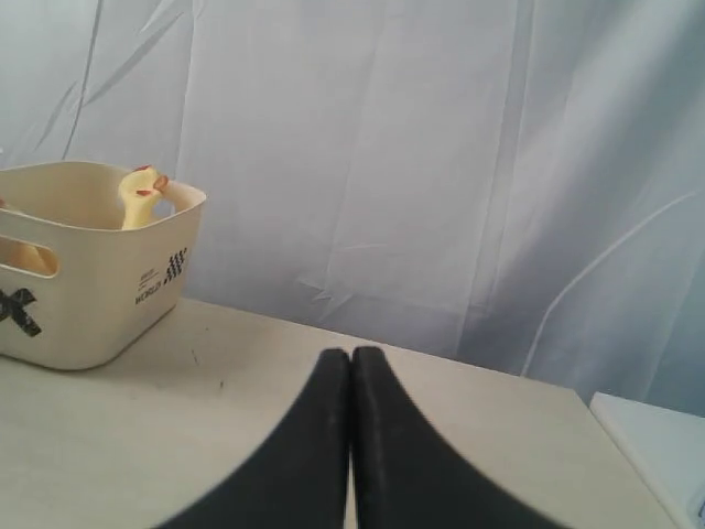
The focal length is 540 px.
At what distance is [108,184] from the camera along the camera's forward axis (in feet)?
2.229

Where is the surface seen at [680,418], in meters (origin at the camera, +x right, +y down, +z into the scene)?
(0.418, 0.225, 0.695)

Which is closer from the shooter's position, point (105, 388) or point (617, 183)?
point (105, 388)

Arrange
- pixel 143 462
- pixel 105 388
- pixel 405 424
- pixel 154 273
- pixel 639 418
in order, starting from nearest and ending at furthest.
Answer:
pixel 405 424
pixel 143 462
pixel 105 388
pixel 154 273
pixel 639 418

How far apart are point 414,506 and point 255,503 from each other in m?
0.019

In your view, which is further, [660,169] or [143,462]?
[660,169]

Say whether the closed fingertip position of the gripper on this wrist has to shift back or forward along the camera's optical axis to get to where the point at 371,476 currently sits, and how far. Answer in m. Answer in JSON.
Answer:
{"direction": "back", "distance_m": 0.049}

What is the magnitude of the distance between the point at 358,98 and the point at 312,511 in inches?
28.13

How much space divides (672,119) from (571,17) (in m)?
0.193

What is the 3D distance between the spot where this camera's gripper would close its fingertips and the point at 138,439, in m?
0.379

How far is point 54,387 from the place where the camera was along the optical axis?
18.60 inches

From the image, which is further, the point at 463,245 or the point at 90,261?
the point at 463,245

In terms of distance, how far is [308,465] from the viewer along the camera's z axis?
0.073 meters

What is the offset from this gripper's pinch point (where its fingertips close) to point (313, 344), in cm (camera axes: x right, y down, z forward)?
(-4.5, 9.4, 54.3)

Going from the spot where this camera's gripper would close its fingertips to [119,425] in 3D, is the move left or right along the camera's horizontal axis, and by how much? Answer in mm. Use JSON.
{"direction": "left", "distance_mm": 188}

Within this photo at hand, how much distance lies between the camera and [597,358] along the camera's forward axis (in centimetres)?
82.5

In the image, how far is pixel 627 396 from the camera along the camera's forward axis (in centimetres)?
83.9

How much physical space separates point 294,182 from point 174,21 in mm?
262

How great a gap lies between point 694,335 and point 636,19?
1.503ft

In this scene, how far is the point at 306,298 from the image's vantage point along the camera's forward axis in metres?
0.824

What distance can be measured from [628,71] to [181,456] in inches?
27.15

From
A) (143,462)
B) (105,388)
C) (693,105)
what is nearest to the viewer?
(143,462)

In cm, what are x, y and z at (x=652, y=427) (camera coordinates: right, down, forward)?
(36.0, 22.2, 65.4)

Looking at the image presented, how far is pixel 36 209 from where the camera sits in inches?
23.68

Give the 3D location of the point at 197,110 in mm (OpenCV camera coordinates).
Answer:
(-212, -180, 755)

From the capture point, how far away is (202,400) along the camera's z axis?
503 mm

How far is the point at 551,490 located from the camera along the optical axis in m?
0.500
